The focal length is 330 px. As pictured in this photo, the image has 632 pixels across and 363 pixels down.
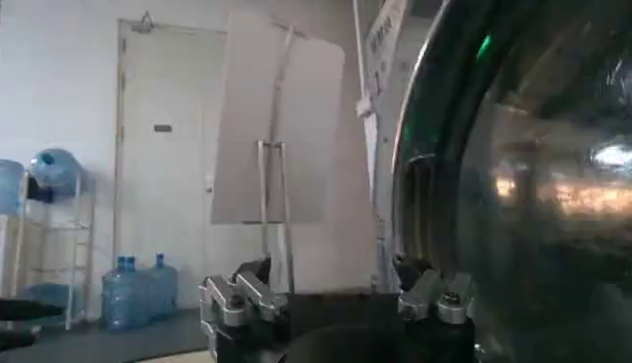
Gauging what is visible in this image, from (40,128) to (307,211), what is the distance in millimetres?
3123

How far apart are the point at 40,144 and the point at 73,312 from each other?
165.5cm

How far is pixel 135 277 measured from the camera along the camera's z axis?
2883mm

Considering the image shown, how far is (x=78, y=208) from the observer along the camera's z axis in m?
3.123

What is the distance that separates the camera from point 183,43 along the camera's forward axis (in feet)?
12.394

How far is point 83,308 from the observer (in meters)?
3.032

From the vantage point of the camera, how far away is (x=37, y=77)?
3243mm

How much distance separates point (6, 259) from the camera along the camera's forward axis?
254.5 cm

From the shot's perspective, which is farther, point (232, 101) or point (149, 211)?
point (149, 211)

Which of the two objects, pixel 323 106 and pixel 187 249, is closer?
pixel 323 106

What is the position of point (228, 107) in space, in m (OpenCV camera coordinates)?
(-0.397, -0.351, 1.417)

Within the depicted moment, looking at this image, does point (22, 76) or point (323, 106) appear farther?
point (22, 76)

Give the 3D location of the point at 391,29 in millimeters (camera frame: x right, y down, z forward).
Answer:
(77, -172, 352)

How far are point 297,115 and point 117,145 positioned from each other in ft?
8.951

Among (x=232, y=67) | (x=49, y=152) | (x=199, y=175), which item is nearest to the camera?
(x=232, y=67)

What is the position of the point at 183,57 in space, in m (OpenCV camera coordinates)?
(-1.589, -1.510, 3.770)

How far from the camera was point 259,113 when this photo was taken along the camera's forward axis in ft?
4.937

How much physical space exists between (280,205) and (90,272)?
2.613 meters

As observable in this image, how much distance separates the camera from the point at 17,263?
2606 mm

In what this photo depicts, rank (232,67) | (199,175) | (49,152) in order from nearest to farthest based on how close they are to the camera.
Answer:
1. (232,67)
2. (49,152)
3. (199,175)

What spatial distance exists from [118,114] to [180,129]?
0.620m

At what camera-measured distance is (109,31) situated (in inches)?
138.45

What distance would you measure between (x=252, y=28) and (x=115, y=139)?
2769mm
